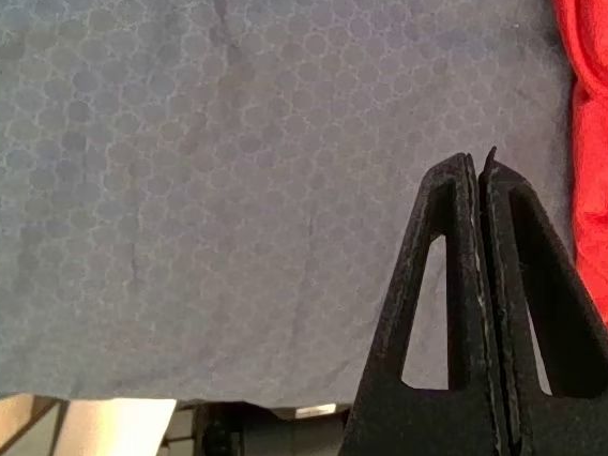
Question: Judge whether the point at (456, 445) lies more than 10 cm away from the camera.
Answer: no

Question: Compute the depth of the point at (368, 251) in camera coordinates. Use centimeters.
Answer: 26.4 cm

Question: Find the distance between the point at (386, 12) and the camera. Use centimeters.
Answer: 22.6 cm

